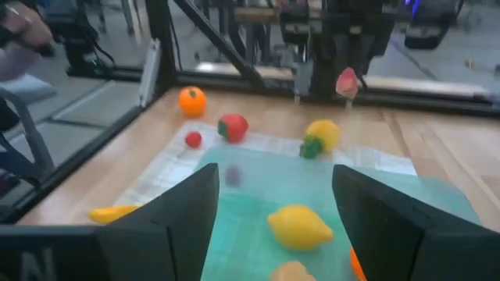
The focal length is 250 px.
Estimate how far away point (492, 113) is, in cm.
49.1
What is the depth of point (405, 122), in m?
0.480
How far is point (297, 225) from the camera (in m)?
0.238
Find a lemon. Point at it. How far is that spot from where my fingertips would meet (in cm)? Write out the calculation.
Where the fingertips would meet: at (273, 182), depth ≈ 10.9 cm
Lemon: at (301, 230), depth ≈ 23.4 cm
Ahead = object depth − fingertip depth = 23.4 − 10.9 = 12.5 cm
Right of the fingertips ≈ 3.8 cm
Down from the fingertips ≈ 6.6 cm
Total distance = √(ahead² + right² + down²) = √(12.5² + 3.8² + 6.6²) = 14.6 cm
